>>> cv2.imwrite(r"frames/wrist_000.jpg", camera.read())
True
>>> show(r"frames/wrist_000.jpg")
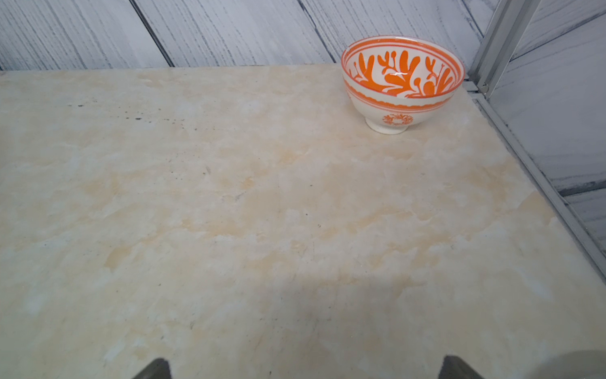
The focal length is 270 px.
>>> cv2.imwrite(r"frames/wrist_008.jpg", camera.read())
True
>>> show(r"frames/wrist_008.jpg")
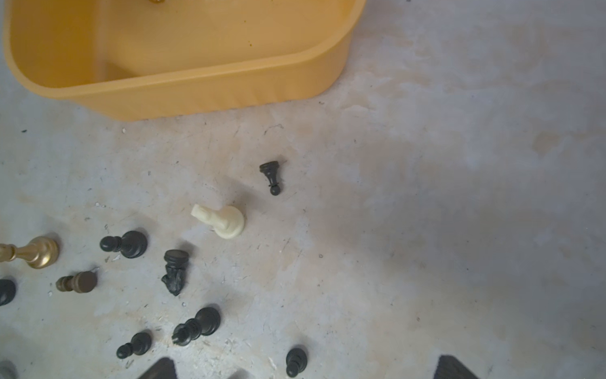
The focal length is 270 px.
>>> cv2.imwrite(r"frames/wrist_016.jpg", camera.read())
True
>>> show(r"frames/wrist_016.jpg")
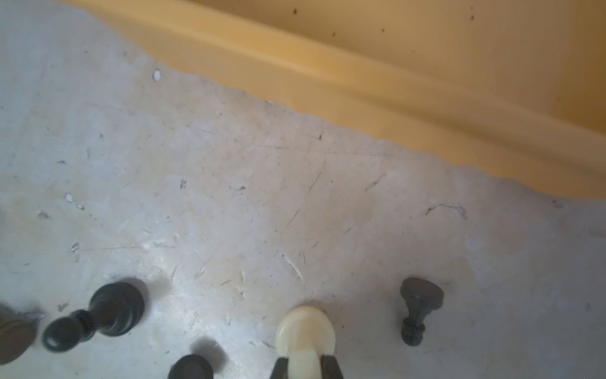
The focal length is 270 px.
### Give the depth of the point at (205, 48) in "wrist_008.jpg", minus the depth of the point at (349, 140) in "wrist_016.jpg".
5.1 inches

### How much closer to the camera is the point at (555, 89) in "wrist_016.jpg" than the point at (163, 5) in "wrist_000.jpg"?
9.8 inches

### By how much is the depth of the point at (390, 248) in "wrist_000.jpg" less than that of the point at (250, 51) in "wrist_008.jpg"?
1.3 inches

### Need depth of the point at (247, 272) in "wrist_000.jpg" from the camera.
7.6 inches

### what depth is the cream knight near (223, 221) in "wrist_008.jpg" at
7.4 inches

